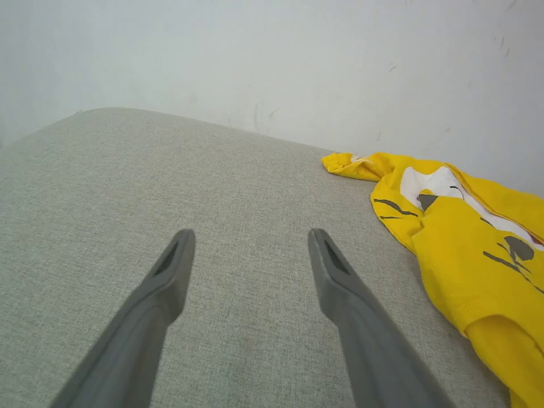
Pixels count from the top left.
Let me know the depth of the pale wall @ (x=239, y=57).
541 millimetres
Distance, the garment @ (x=479, y=244) to the pale wall @ (x=239, y=57)?
507 millimetres
So how far away from us is the garment @ (x=479, y=244) in this picture?
210 millimetres
The spot at (x=466, y=152) from the spot at (x=219, y=208), distance?
568 millimetres
Depth-wise, the spot at (x=181, y=88) or the spot at (x=162, y=287): which comes first?
the spot at (x=162, y=287)
